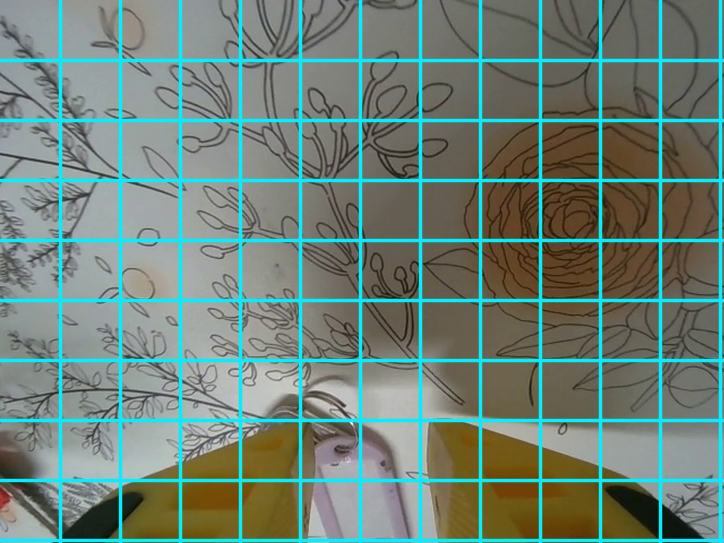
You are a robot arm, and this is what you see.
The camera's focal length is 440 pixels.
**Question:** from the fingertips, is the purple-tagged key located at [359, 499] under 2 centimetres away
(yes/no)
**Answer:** No

